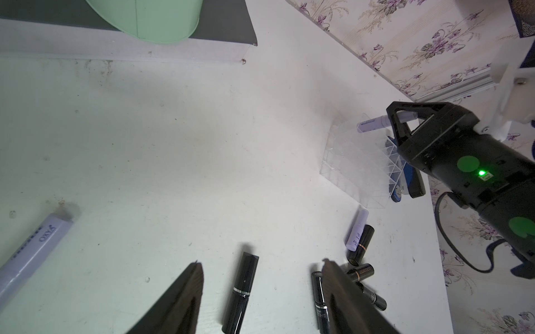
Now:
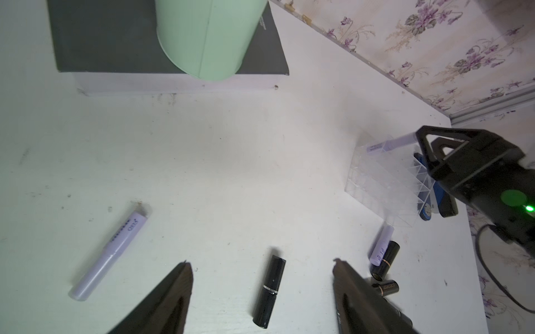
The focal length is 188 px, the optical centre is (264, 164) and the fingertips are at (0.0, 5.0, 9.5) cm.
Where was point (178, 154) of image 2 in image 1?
[118, 138]
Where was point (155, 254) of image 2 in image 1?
[88, 267]
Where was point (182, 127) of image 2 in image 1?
[122, 105]
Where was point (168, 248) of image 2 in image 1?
[106, 257]
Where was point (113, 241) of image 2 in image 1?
[16, 257]
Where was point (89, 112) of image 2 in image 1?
out of view
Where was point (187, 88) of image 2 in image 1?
[127, 54]
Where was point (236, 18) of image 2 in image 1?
out of view
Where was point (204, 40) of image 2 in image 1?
out of view
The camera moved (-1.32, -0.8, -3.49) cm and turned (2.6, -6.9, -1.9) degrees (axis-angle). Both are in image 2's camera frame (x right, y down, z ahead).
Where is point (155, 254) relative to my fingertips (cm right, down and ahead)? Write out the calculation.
Match in image 1: (88, 267)
Lens distortion: small
Without the rotation = (88, 267) rotated by (-2.6, 6.9, 1.9) degrees = (120, 262)
Disparity in x = 120 - 155 = -35 px
Pixels from centre = 120 - 264 = -144 px
Depth = (focal length * move right - pixels from centre * move ahead) / disparity = (188 * (-1.32) - (-144) * (-3.49)) / (-35) = (-248.16 - 502.56) / (-35) = -750.72 / (-35) = 21.4 cm
Right of the camera ≈ -12.3 cm
Down from the camera ≈ 9.6 cm
Offset = (right, down, depth) - fingertips = (-12.3, 9.6, 21.4) - (0.0, 5.0, 9.5) = (-12.3, 4.6, 11.9) cm
Is that point where the fingertips would close? no
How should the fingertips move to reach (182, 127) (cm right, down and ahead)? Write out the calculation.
Match in image 1: (122, 105)
Lens distortion: small
Without the rotation = (122, 105) rotated by (-2.6, 6.9, 1.9) degrees = (158, 114)
Disparity in x = 158 - 182 = -24 px
Pixels from centre = 158 - 264 = -106 px
Depth = (focal length * move right - pixels from centre * move ahead) / disparity = (188 * (-1.32) - (-106) * (-3.49)) / (-24) = (-248.16 - 369.94) / (-24) = -618.1 / (-24) = 25.8 cm
Right of the camera ≈ -11.3 cm
Down from the camera ≈ -4.8 cm
Offset = (right, down, depth) - fingertips = (-11.3, -4.8, 25.8) - (0.0, 5.0, 9.5) = (-11.3, -9.8, 16.3) cm
Is that point where the fingertips would close? no
